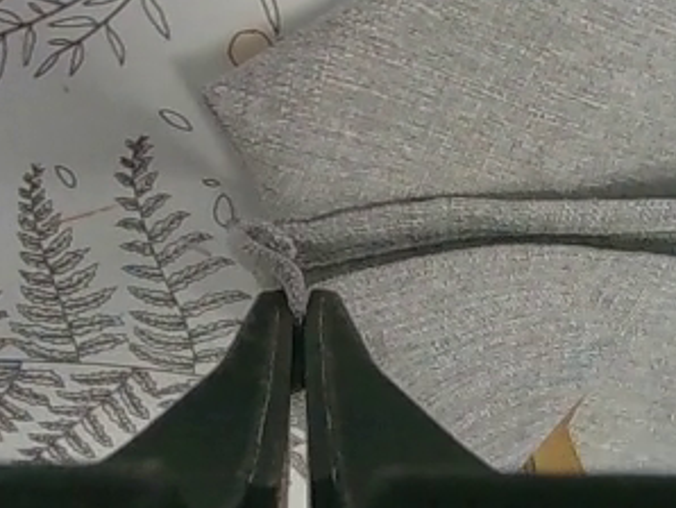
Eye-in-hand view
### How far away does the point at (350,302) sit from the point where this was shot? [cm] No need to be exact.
18 centimeters

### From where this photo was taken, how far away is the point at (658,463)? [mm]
259 millimeters

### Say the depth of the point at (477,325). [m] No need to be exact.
0.20 meters

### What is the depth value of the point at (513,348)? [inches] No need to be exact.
8 inches

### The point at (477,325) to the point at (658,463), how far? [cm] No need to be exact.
9 centimeters

